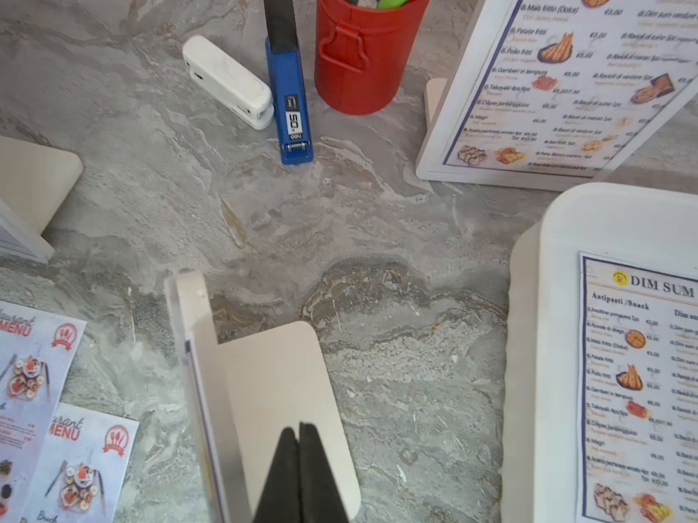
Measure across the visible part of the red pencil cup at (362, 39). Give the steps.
Physical size ≈ 8.6 cm
Edges: (317, 23), (408, 55)
Size in pixels = √((408 - 317)² + (55 - 23)²) = 96 px
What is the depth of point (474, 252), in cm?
32.3
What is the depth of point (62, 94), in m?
0.383
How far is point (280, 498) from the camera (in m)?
0.068
